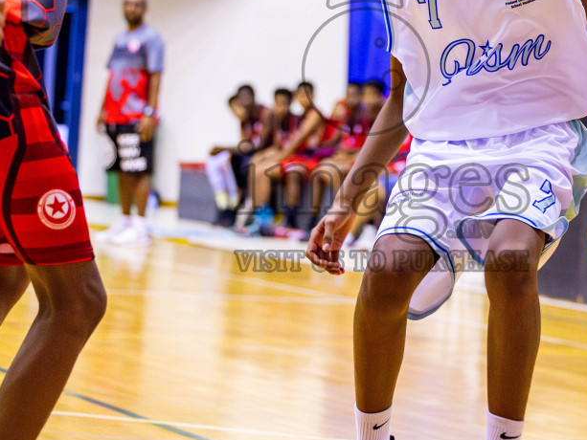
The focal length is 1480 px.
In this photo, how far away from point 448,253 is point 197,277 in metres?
6.38

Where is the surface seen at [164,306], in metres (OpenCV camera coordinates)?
(-0.68, 0.45, 7.89)

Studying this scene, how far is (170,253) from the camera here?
11160 millimetres

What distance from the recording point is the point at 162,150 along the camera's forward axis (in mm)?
17544

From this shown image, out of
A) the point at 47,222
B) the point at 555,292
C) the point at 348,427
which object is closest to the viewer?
the point at 47,222

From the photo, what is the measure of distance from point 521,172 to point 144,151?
8.42m

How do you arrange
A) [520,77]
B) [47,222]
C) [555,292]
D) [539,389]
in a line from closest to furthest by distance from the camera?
[47,222]
[520,77]
[539,389]
[555,292]

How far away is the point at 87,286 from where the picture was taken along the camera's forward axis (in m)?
2.86

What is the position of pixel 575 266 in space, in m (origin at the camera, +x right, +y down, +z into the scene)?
(1.85, 0.31, 9.67)

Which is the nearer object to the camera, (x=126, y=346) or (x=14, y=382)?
(x=14, y=382)

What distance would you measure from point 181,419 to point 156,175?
12909mm

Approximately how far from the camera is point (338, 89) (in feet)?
54.3

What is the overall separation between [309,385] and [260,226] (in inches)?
309

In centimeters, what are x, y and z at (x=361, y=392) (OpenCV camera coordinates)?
(15, 38, 332)

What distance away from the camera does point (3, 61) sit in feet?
9.14

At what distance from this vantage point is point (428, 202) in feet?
10.7

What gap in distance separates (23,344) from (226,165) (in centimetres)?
1148

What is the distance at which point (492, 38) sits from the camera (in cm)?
338

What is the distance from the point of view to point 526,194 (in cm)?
325

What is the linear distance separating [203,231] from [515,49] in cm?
1044

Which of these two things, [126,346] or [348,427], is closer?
[348,427]

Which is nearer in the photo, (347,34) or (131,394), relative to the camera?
(131,394)

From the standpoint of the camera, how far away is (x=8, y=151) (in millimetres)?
2776
